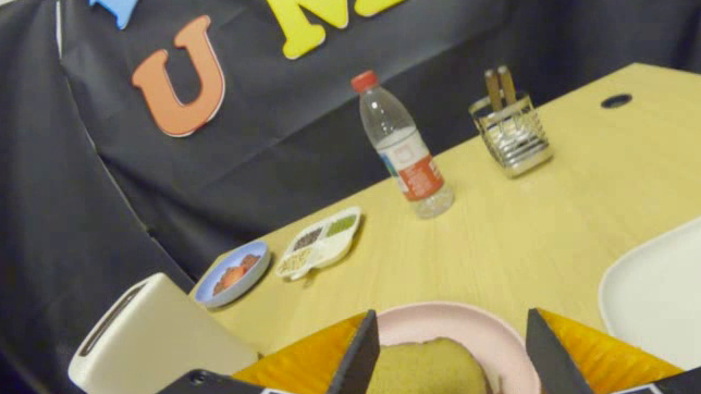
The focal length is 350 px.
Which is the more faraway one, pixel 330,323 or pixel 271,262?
pixel 271,262
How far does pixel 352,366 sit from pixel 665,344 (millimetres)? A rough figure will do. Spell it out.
one hundred eighty millimetres
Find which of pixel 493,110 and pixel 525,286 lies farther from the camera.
pixel 493,110
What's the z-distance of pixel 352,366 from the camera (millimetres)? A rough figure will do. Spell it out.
one hundred eleven millimetres
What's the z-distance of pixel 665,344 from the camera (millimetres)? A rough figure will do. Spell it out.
one hundred twenty-five millimetres
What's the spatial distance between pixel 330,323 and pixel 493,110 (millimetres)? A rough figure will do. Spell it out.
three hundred fifty-eight millimetres
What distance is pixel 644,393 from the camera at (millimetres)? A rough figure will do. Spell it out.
fifty-one millimetres
